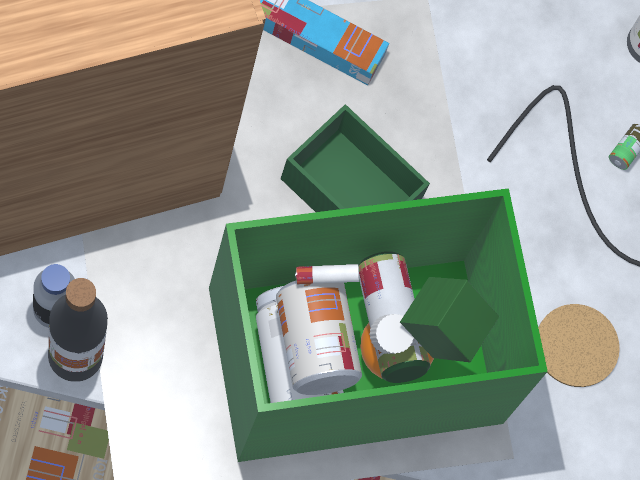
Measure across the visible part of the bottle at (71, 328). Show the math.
True size ≈ 5.7 cm
Endpoints: (49, 326), (105, 333)
Size in the image = sqrt((105 - 49)^2 + (333 - 326)^2) = 56 px
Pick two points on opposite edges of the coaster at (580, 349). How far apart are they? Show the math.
True size ≈ 9.4 cm
Endpoints: (572, 304), (588, 385)
Size in the image = sqrt((588 - 572)^2 + (385 - 304)^2) = 83 px
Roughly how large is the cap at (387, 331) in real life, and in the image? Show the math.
True size ≈ 4.1 cm
Endpoints: (380, 317), (399, 352)
Size in the image = sqrt((399 - 380)^2 + (352 - 317)^2) = 40 px
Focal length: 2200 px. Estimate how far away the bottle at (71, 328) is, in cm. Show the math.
Depth = focal length * true size / size in the image = 2200 * 5.7 / 56 = 223.9 cm
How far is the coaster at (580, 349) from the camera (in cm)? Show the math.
Depth = focal length * true size / size in the image = 2200 * 9.4 / 83 = 249.2 cm
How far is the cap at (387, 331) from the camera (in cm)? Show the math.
Depth = focal length * true size / size in the image = 2200 * 4.1 / 40 = 225.5 cm
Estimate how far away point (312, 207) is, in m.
2.496
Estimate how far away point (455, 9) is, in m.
2.605
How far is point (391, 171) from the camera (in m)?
2.503
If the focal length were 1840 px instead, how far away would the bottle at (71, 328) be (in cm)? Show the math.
Depth = focal length * true size / size in the image = 1840 * 5.7 / 56 = 187.3 cm
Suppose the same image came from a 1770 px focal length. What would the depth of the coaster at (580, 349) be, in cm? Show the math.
Depth = focal length * true size / size in the image = 1770 * 9.4 / 83 = 200.5 cm
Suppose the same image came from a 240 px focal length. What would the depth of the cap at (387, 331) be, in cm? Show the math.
Depth = focal length * true size / size in the image = 240 * 4.1 / 40 = 24.6 cm
